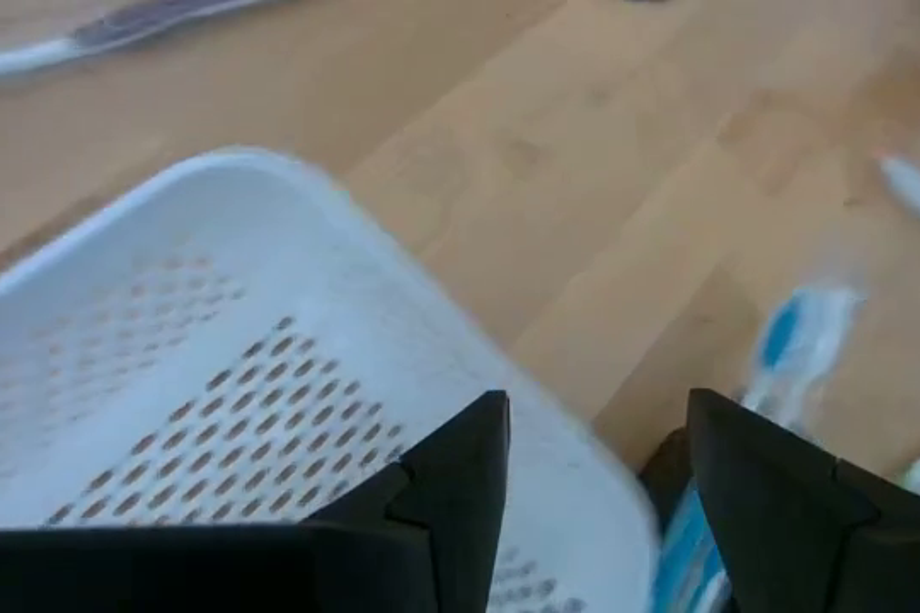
If you faced the camera, which of your ears, left or right, would be farther from the toothbrush near x=87, y=43? left
As seen from the camera, a string stretched from the toothbrush near x=87, y=43 to the gripper would run in which direction, left or right? right
For the part of the white basket near x=239, y=349 to be kept by the crop, which half of the frame should be trimmed off, right or left? right
If the camera swivels sideways, in which direction, left or right, is the white basket near x=239, y=349 lost before it is ever centred? right
